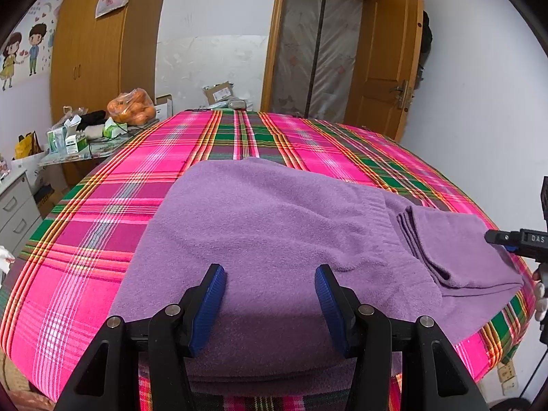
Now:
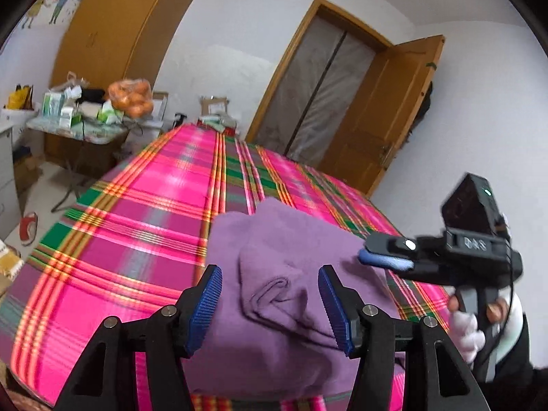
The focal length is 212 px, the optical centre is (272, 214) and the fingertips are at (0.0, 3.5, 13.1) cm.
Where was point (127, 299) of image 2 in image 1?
[81, 268]
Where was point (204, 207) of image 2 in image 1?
[181, 170]
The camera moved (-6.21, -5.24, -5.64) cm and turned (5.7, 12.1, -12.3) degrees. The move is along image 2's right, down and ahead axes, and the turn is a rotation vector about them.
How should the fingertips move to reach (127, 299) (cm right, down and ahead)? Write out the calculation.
Match in image 1: (81, 268)
Lens distortion: too large to triangulate
Depth by eye ~ 13.2 cm
Right of the camera ~ -11.7 cm
Down from the camera ~ 6.9 cm
From the fingertips = (right, down, depth) - fingertips = (-11.7, 6.9, 13.2) - (0.0, 3.5, 13.1) = (-11.7, 3.4, 0.1) cm
Between the fingers? no
